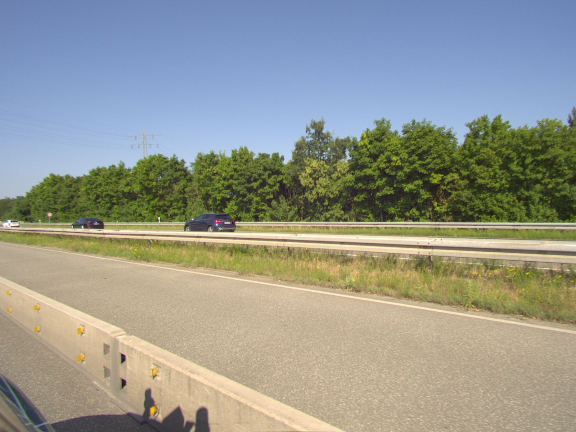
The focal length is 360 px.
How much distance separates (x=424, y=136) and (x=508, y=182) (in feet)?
21.4

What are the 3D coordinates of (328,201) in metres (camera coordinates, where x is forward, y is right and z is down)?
(30.85, 3.49, -1.19)

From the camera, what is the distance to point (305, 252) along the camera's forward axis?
11.0m

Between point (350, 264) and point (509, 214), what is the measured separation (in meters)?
18.3

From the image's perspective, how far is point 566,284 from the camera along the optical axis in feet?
18.6

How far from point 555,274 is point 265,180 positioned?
114 feet

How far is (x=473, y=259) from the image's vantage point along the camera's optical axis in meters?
8.70

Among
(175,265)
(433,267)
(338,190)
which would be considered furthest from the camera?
(338,190)

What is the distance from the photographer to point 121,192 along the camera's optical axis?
177ft

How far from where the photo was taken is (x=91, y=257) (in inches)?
547

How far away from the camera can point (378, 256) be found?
28.0 feet

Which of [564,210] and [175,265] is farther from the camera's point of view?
[564,210]

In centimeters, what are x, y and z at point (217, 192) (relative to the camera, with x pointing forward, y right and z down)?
(4054, -787, -253)

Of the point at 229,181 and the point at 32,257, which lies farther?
the point at 229,181

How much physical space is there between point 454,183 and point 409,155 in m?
3.60

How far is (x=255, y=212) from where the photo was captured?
37581 millimetres

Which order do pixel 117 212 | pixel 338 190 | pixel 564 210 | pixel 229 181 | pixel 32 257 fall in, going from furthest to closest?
pixel 117 212
pixel 229 181
pixel 338 190
pixel 564 210
pixel 32 257

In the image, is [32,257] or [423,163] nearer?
[32,257]

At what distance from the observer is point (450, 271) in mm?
7307

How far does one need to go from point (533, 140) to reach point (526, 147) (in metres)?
0.75

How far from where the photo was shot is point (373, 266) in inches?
315

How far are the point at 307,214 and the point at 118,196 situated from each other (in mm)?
35330

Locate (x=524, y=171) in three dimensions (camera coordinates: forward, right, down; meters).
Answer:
(21.19, 14.18, -2.60)
